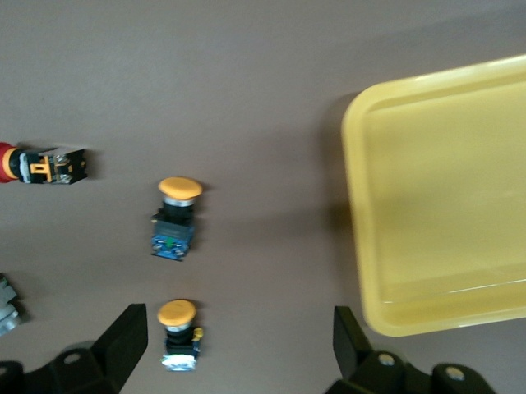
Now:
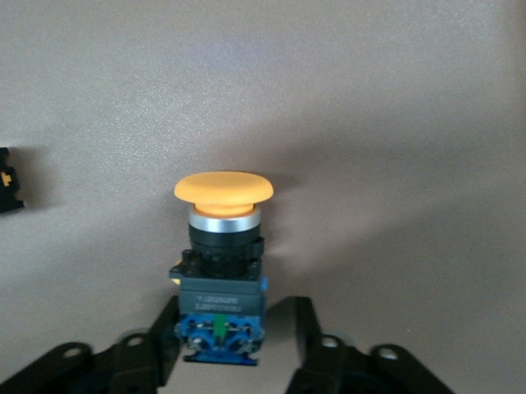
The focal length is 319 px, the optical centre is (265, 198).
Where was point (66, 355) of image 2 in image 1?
on the gripper
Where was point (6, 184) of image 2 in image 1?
[82, 166]
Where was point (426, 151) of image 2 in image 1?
[272, 185]
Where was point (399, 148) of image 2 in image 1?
[261, 182]
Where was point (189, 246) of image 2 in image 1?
[162, 207]
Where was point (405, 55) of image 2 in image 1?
[268, 144]
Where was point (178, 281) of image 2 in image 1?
[154, 221]
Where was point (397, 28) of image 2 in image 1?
[266, 132]
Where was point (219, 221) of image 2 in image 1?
[175, 201]
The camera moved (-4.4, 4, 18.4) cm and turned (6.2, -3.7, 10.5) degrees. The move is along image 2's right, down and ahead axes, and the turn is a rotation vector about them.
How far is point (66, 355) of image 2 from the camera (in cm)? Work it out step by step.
Match in image 1: it moves with the camera, so can't triangulate
Depth by eye ≈ 10.4 cm
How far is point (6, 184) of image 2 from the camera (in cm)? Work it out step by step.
Match in image 1: (82, 166)
Lens distortion: small
With the camera's turn undone = (82, 166) rotated by (-6.2, 3.7, -10.5) degrees = (109, 232)
Parallax in x = 109 - 6 = 103 px
Pixels from centre = 109 - 265 = -156 px
Depth = (focal length · move right - pixels from centre · move ahead) / parallax = (319 · (-4.4) - (-156) · 18.4) / 103 = (-1403.6 - (-2870.4)) / 103 = 1466.8 / 103 = 14.2 cm
